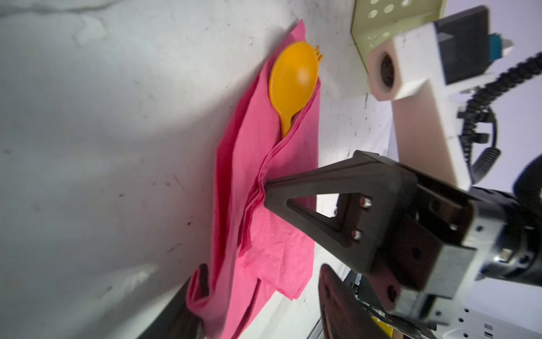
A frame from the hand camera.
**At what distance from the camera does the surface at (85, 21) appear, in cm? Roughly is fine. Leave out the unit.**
6

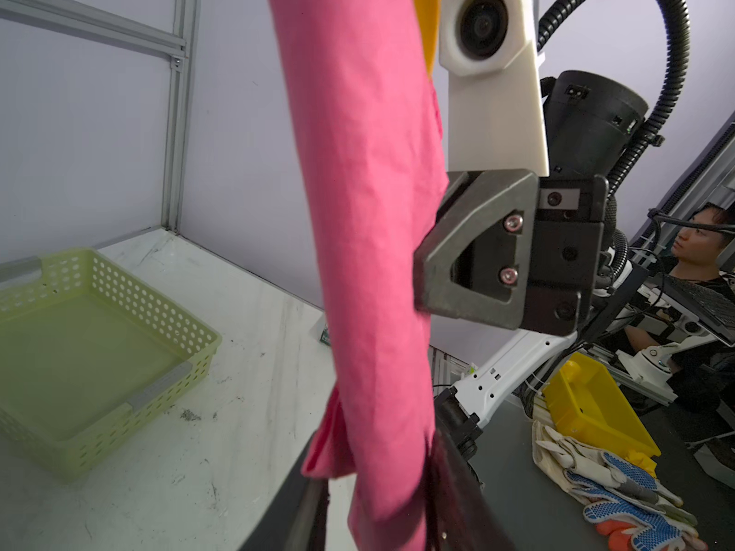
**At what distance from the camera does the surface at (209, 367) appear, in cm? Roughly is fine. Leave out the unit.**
54

